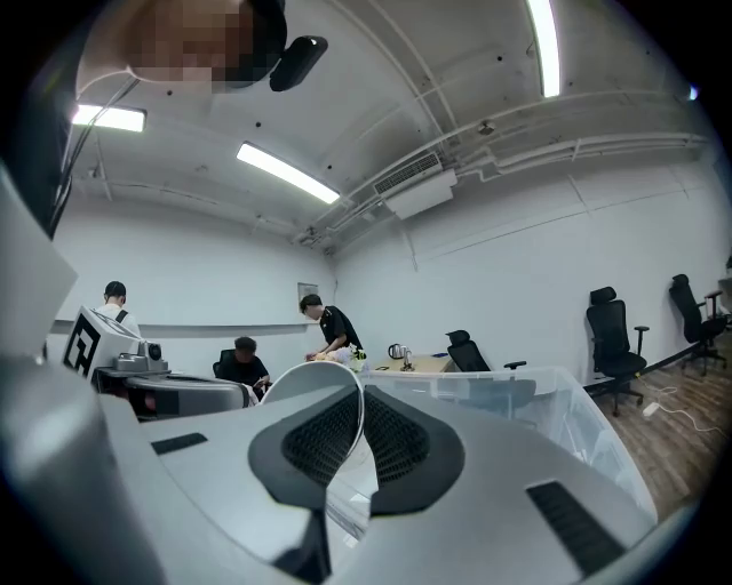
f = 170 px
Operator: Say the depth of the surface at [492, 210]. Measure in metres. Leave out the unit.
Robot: 1.91
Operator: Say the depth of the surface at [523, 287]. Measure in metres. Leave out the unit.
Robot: 1.66
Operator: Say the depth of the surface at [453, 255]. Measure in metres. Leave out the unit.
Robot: 2.23
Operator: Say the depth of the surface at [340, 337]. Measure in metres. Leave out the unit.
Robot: 1.62
